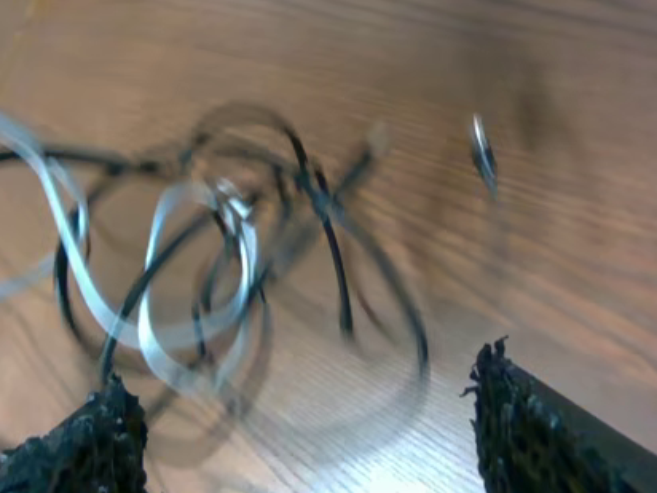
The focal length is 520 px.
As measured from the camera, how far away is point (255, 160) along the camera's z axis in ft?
1.569

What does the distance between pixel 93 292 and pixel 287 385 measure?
0.906ft

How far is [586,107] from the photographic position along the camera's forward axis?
346 mm

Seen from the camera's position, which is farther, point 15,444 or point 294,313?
point 15,444

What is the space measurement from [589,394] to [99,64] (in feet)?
2.153

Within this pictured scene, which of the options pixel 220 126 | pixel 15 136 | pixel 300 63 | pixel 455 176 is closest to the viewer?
pixel 455 176

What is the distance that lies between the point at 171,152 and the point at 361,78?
22.5 cm

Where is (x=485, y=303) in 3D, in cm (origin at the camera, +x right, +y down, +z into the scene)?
(10.2, 3.7, 35.0)

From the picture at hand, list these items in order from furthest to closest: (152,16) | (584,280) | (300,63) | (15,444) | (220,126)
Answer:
(152,16) > (15,444) > (220,126) > (300,63) > (584,280)

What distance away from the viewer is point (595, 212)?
12.98 inches

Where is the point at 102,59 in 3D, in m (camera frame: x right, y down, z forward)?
(-0.299, -0.247, 0.655)

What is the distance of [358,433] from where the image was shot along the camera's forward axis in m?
0.373

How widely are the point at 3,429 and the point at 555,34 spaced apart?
0.685 m

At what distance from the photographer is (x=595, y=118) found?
1.118 feet

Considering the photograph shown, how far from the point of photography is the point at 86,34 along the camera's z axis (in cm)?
69.2

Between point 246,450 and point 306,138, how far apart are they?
266 millimetres

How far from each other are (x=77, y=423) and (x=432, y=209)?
1.083 feet

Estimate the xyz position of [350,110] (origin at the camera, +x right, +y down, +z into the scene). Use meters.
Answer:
(0.017, -0.115, 0.437)

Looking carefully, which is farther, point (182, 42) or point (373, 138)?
point (182, 42)

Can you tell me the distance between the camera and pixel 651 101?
12.91 inches

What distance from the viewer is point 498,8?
1.282ft

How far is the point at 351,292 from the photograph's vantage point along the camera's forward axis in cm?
39.9

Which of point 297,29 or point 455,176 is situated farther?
point 297,29
